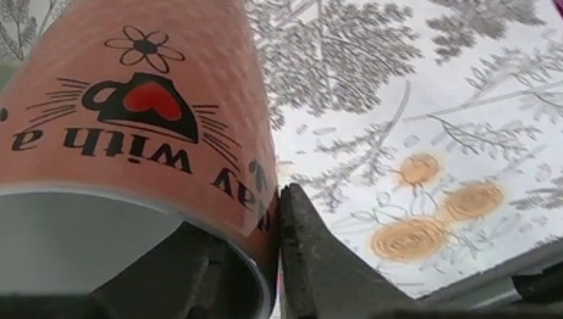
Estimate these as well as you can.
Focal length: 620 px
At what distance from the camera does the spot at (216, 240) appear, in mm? 105 mm or so.
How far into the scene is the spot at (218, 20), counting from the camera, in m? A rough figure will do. Its depth is about 0.15 m.
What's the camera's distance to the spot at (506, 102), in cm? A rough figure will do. Close to 26 cm.
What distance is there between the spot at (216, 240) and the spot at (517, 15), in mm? 168 mm
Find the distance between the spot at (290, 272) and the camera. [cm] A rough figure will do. Depth: 9 cm.
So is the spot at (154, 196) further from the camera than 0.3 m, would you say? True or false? False
